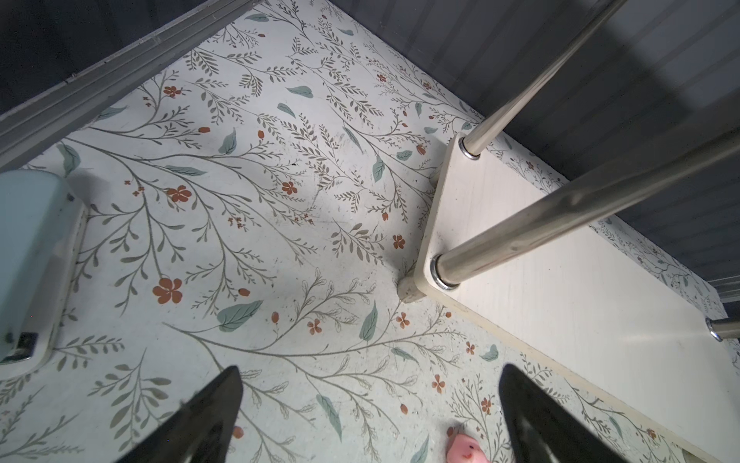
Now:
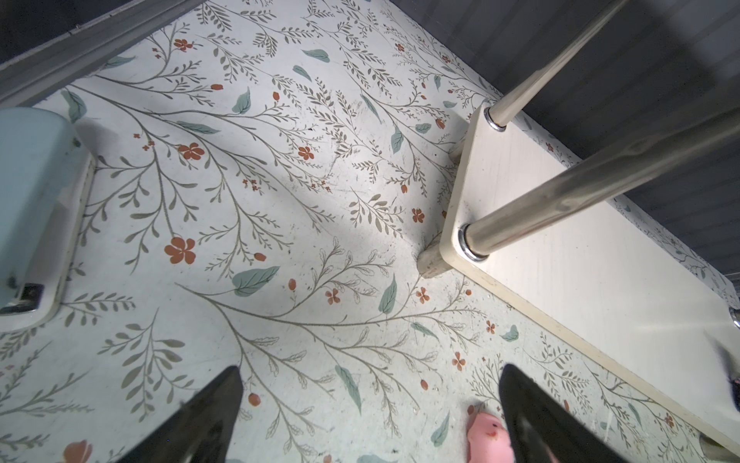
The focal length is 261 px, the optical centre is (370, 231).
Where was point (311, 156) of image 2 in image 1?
[294, 191]
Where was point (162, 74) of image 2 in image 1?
[152, 121]
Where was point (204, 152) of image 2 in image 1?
[191, 193]
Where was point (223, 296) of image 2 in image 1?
[208, 333]
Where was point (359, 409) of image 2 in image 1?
[339, 437]
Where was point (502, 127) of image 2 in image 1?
[476, 156]
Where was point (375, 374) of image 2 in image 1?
[356, 400]
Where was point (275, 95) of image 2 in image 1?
[260, 133]
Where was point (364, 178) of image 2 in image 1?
[346, 208]
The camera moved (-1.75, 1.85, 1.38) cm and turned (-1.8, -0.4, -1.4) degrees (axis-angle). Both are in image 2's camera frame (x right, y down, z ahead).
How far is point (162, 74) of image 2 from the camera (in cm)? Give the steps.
Same point in image 1: (152, 121)
Lens distortion: small, but non-square pixels can throw off triangulation
Depth ≈ 21.5 cm
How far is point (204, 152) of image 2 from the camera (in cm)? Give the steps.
Same point in image 1: (191, 193)
Lens distortion: small
Corrected for the turn = (191, 193) rotated by (1.8, 0.4, 1.4) degrees = (194, 180)
Disparity in y = 180 - 152 = 28 px
Pixels from centre = 180 - 231 = -51 px
Depth = (focal length * move down - pixels from centre * move ahead) / disparity = (261 * 1.85 - (-51) * 1.38) / 28 = (482.85 - (-70.38)) / 28 = 553.23 / 28 = 19.8 cm
